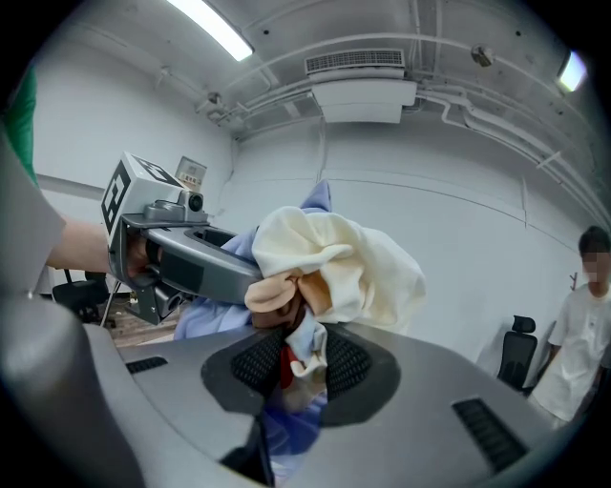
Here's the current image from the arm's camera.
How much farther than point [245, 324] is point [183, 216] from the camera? Point [183, 216] sits 3.0 cm further back.
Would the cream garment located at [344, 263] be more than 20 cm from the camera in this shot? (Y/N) N
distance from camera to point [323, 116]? 152.6 cm.
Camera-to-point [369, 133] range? Looks like 139.5 cm.
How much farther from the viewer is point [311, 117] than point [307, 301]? That's about 148.3 cm.
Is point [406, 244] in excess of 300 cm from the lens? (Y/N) N
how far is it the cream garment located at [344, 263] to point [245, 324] The distance is about 8.1 cm.
